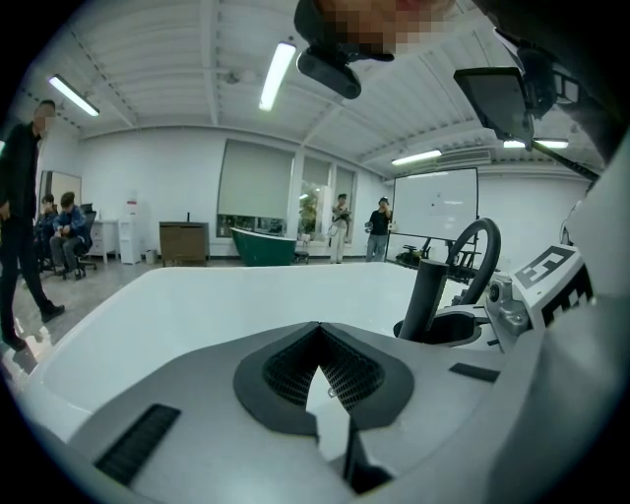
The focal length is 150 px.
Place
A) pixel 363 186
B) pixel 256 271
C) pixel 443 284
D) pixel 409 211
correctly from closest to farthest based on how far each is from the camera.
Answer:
pixel 443 284, pixel 256 271, pixel 409 211, pixel 363 186

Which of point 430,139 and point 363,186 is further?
point 363,186

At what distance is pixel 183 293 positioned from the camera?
1.326 feet

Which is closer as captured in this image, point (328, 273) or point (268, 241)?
point (328, 273)

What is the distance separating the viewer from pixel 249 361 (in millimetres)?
62

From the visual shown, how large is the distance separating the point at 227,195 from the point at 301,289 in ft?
9.587

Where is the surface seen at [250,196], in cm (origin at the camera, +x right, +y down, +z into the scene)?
(-138.0, -111.5, 283.2)

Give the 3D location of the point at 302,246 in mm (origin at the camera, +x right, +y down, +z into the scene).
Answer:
(-342, -81, 3511)

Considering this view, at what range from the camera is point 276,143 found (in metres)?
2.783

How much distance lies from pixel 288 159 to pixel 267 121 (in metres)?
0.959

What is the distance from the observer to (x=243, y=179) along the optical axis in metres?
2.682

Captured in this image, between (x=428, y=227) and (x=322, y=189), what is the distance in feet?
8.728

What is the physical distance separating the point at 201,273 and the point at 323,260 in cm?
320.9

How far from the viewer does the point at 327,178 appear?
3.579 m

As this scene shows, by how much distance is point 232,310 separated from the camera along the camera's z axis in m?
0.404

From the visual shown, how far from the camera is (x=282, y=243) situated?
2506mm

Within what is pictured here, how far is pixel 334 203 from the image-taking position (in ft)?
12.268
